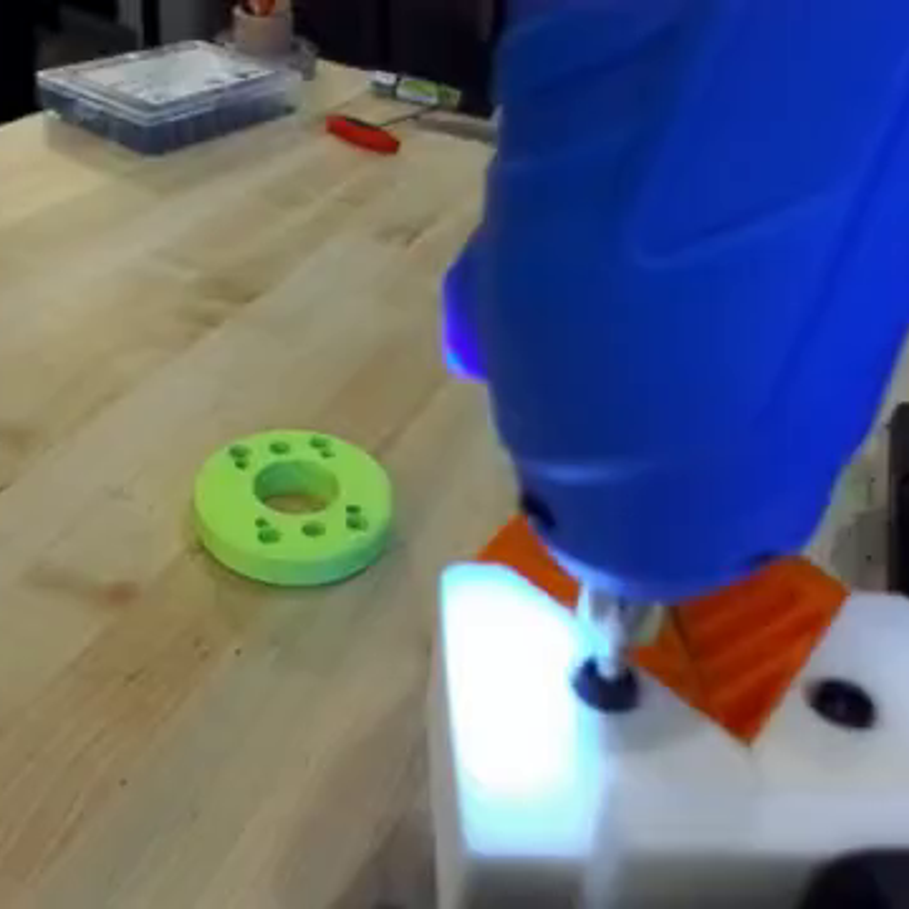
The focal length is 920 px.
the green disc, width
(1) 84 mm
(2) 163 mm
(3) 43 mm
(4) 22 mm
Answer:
(1) 84 mm
